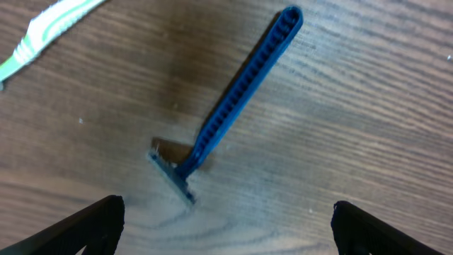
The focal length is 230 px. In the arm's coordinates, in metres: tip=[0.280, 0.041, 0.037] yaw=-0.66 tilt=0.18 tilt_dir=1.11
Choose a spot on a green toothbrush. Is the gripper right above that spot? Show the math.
Green toothbrush: at (57, 18)
Going straight down, the gripper lands at: (228, 162)
Offset right in the picture ≈ -0.088 m
Offset up in the picture ≈ 0.080 m
Picture right, in the arm's axes = (cos(yaw), sin(yaw)) = (cos(-0.66), sin(-0.66)) = (0.790, -0.613)
Picture up, in the arm's axes = (-sin(yaw), cos(yaw)) = (0.613, 0.790)
Move = offset right × picture right + offset up × picture up = -0.088 × (0.790, -0.613) + 0.080 × (0.613, 0.790) = (-0.020, 0.117) m
Goal = tip + move = (0.280, 0.041) + (-0.020, 0.117) = (0.260, 0.158) m
Distance to move = √((-0.020)² + 0.117²) = 0.119 m
Lined up (within 0.02 m)? 0.119 ≥ 0.02, so no
